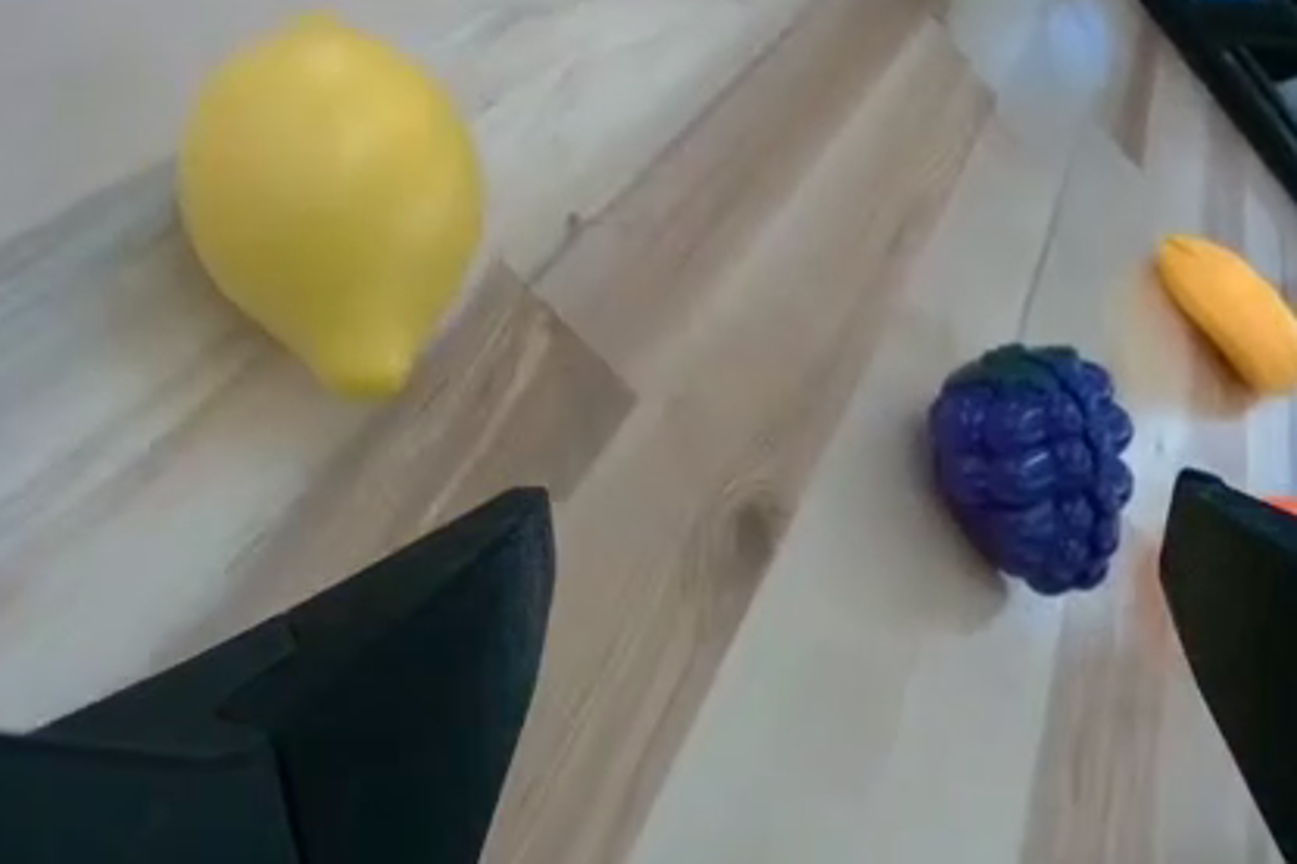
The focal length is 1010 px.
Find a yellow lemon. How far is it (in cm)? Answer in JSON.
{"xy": [328, 166], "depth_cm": 13.8}
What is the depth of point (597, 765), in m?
0.167
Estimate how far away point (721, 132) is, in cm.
27.3
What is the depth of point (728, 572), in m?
0.205
